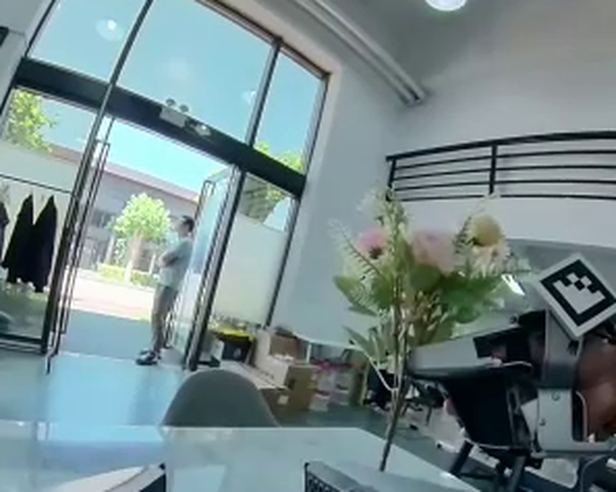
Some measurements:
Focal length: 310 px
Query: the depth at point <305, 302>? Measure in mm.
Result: Approximately 4047 millimetres
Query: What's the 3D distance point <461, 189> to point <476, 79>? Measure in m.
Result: Approximately 1.80 metres
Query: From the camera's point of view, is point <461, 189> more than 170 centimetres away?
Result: Yes
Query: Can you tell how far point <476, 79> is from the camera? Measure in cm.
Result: Approximately 443 centimetres
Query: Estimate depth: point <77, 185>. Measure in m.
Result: Approximately 2.52 metres
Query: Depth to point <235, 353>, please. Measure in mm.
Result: Approximately 3348 millimetres
